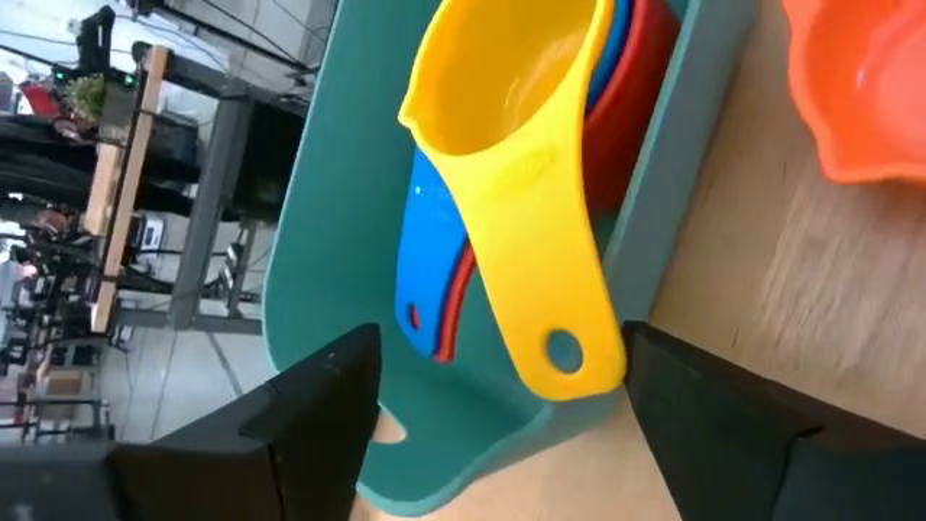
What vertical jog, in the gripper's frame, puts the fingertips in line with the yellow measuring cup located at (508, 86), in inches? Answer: up: 2.3 in
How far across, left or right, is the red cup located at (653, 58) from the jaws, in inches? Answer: right: 1.5 in
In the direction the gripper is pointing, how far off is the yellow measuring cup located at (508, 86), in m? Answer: 0.075 m
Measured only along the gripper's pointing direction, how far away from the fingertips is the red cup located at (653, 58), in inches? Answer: 1.5 in
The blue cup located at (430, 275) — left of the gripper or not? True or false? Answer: true
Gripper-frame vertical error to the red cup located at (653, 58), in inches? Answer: up: 2.5 in
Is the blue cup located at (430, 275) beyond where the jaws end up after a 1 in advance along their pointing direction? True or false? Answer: true
